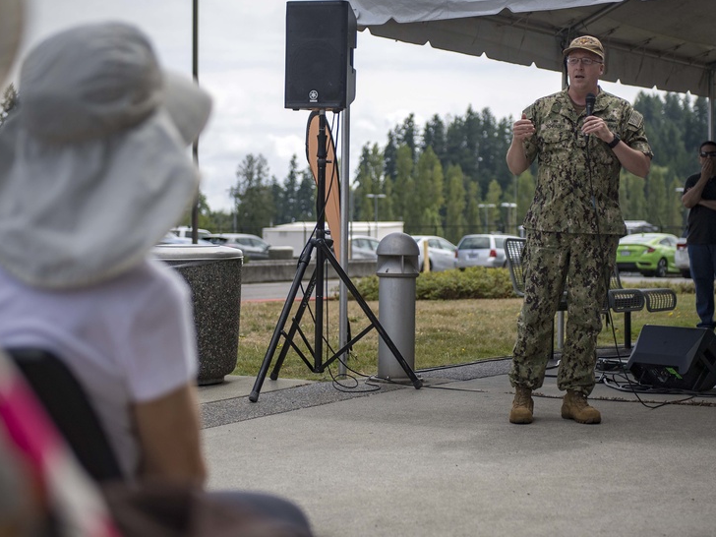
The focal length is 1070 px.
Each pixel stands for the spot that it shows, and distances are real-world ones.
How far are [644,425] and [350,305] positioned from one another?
11.9 m

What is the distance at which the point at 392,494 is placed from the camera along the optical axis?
4.49 meters

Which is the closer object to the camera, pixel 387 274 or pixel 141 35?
pixel 141 35

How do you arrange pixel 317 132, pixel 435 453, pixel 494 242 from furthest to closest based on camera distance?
pixel 494 242 → pixel 317 132 → pixel 435 453

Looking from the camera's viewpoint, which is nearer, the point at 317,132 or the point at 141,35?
the point at 141,35

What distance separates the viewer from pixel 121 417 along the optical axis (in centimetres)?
160

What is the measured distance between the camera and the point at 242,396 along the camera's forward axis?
720 cm

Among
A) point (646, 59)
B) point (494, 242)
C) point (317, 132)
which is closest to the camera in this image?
point (317, 132)

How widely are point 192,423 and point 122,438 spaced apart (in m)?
0.10

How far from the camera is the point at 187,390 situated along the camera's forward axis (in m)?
1.61

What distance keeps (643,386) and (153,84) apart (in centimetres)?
639

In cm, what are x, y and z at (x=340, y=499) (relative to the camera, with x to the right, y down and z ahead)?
(-7, 94, 442)

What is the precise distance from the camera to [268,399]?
7048mm

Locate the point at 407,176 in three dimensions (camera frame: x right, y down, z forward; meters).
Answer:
(3.61, -6.69, 77.88)

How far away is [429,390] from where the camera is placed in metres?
7.51

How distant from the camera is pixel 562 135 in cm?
614

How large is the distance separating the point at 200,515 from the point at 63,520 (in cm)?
35

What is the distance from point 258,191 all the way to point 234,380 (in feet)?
238

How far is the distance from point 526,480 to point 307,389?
3.01 metres

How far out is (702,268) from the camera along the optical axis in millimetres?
10561

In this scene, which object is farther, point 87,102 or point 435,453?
point 435,453

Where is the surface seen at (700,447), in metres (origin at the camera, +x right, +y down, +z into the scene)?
(1.72, 0.90, 5.34)

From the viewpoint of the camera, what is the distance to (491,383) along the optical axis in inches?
312
